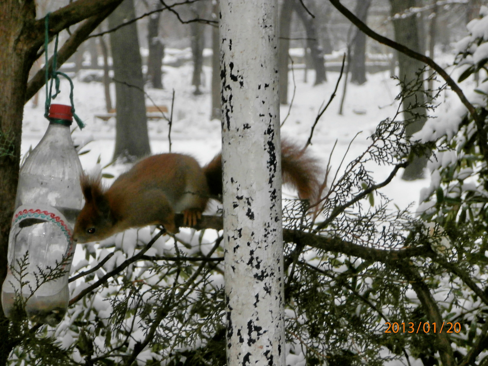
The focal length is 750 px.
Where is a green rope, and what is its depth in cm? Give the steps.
Location: (55, 76)
Edges: (46, 14), (80, 129)
Span in the image = sqrt((80 - 46)^2 + (129 - 14)^2) = 120 px
True span ≈ 17.1 cm
Distance from the camera = focal length * true span / span in the image = 750 * 17.1 / 120 = 106.9 cm
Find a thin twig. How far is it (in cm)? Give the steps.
Location: (116, 270)
Edges: (69, 304), (165, 233)
Span in the image = sqrt((165 - 69)^2 + (304 - 233)^2) = 119 px
True span ≈ 17.9 cm
Distance from the camera = focal length * true span / span in the image = 750 * 17.9 / 119 = 112.8 cm
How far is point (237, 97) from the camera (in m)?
0.889
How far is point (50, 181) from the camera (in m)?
1.170
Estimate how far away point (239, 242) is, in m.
0.896
